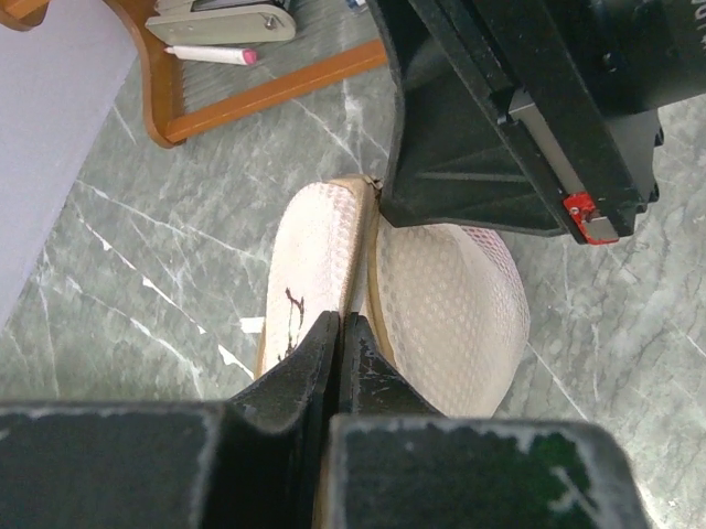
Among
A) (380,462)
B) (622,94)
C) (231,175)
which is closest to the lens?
(380,462)

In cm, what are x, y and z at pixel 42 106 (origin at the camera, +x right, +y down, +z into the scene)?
(-30.2, -15.4, 47.0)

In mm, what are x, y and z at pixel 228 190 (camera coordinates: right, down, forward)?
(-111, -67, 431)

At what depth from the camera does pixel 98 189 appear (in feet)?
1.669

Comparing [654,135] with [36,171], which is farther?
[36,171]

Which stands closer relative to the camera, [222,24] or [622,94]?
[622,94]

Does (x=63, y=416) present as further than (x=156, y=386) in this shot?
No

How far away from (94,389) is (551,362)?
1.401ft

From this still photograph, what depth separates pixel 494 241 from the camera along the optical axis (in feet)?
0.823

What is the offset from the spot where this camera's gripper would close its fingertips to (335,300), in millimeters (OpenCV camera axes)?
(-4, -6, 14)

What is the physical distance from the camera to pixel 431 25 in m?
0.100

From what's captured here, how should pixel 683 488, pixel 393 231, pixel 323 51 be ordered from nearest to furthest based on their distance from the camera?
pixel 393 231, pixel 683 488, pixel 323 51

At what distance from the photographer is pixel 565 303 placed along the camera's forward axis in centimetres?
29.8

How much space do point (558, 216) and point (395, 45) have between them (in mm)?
60

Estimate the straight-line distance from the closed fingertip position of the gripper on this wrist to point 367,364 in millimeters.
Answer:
51

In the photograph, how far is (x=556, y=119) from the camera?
0.317ft

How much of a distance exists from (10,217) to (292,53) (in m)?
0.344

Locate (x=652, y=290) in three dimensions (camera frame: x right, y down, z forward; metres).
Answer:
(0.180, 0.016, 0.278)

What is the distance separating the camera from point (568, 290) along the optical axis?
0.298 metres

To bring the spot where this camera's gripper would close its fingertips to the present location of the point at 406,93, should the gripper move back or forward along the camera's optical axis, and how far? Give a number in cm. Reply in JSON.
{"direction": "back", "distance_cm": 2.5}

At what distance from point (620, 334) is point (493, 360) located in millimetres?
112

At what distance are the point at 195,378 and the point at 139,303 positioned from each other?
0.101 m

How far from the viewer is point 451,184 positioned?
16.0cm

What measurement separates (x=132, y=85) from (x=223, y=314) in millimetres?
274

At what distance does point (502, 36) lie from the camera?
0.284 ft

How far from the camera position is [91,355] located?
0.484m

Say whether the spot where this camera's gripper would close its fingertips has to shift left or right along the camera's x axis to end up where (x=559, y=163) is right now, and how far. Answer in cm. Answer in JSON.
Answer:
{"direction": "right", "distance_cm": 5.0}
